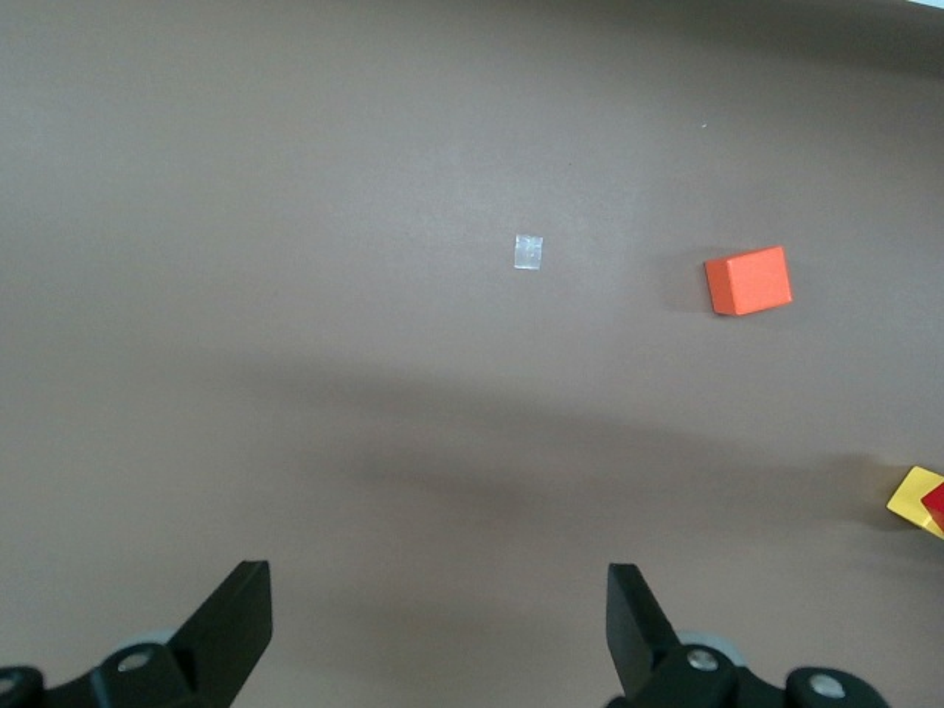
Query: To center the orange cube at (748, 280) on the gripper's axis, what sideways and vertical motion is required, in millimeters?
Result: Right: 242 mm, up: 101 mm.
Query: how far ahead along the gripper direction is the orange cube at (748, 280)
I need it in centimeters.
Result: 33.2 cm.
